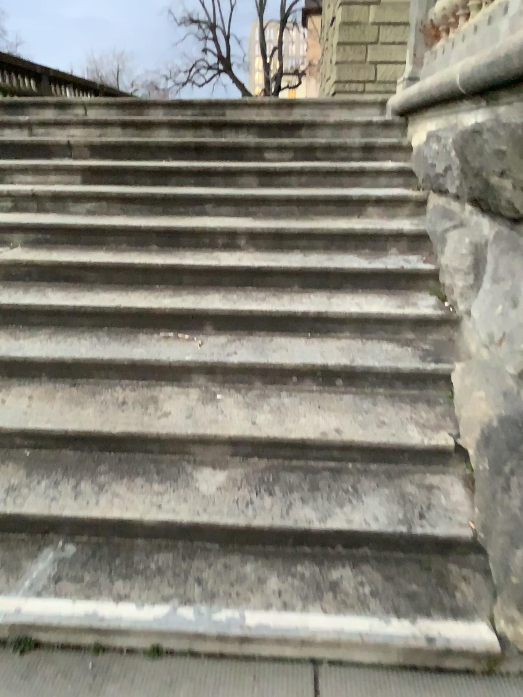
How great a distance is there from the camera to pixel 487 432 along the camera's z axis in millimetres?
1934

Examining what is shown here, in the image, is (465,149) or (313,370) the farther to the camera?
(313,370)

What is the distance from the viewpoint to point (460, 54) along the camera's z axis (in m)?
3.24

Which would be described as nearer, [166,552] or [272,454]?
[166,552]

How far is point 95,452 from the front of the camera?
88.7 inches

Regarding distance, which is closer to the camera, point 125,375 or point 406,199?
point 125,375

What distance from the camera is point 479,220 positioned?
2320 mm

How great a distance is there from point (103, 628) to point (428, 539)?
3.45ft

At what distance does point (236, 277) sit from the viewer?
10.1 ft

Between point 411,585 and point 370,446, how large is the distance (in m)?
0.53

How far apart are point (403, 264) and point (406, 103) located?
1.24 m

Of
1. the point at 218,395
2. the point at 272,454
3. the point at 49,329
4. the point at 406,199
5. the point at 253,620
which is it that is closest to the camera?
the point at 253,620

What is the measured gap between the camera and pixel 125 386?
8.23ft

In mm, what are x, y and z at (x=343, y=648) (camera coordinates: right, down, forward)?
(233, 866, 1622)

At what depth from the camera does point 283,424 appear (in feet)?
7.43

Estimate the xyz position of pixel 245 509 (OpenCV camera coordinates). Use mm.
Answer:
(-52, 581, 1985)

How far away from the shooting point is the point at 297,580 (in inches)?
72.6

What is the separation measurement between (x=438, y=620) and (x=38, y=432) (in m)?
1.56

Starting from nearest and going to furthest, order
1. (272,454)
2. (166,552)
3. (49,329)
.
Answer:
1. (166,552)
2. (272,454)
3. (49,329)

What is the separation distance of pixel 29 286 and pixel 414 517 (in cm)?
221

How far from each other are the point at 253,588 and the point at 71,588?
0.57 metres

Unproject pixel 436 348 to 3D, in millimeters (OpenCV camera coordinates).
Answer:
(796, 35, 2611)

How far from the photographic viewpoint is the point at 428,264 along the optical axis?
9.79ft
